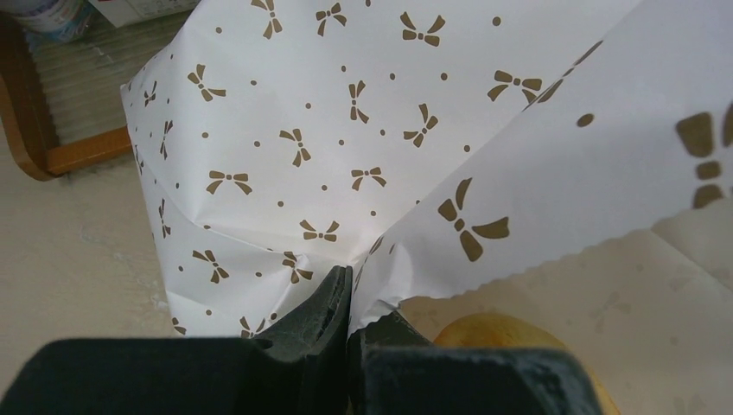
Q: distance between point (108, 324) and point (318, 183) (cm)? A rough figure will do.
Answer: 27
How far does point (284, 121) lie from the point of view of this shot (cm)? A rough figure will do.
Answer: 17
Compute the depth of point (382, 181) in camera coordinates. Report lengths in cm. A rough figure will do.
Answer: 17
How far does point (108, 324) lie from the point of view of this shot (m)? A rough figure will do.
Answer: 0.31
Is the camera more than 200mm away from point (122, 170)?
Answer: Yes.
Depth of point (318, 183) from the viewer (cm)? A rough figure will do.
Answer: 17
